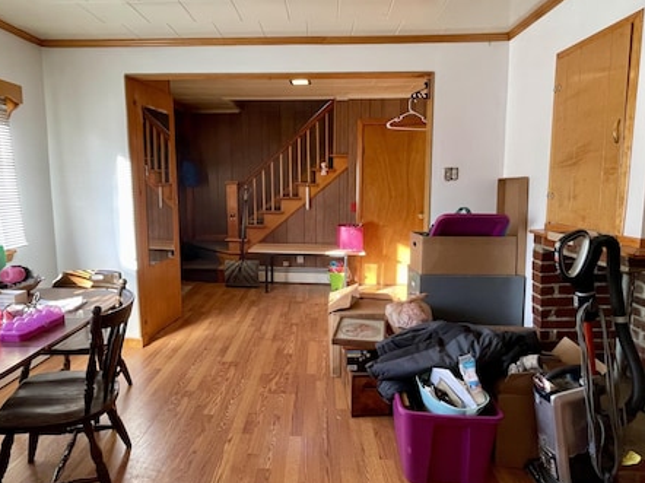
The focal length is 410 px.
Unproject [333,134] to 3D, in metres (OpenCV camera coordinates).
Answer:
(0.13, -1.41, 5.30)

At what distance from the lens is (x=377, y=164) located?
444cm

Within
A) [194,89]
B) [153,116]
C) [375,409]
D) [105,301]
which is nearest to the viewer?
[105,301]

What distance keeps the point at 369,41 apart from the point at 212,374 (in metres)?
2.67

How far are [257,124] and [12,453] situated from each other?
5.20 metres

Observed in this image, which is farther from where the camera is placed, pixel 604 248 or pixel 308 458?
pixel 308 458

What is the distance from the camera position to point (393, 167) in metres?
4.44

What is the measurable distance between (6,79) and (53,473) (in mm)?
2514

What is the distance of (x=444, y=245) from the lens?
277cm

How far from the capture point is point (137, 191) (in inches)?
128

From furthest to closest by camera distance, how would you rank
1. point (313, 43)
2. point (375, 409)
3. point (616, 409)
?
1. point (313, 43)
2. point (375, 409)
3. point (616, 409)

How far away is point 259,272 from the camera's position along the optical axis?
534 cm

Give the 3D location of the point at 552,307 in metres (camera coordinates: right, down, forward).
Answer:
(1.40, 0.39, 2.58)

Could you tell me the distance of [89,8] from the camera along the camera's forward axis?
2414 millimetres

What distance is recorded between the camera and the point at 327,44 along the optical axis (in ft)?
9.86

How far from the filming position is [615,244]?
5.14 ft

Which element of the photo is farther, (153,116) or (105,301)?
(153,116)

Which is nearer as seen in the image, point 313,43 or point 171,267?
point 313,43

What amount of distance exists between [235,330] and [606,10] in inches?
133

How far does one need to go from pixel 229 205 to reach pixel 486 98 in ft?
11.1

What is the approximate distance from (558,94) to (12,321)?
2920 mm

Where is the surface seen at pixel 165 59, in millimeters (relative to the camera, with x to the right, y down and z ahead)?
(-1222, -1422, 3056)

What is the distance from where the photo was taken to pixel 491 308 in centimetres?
283
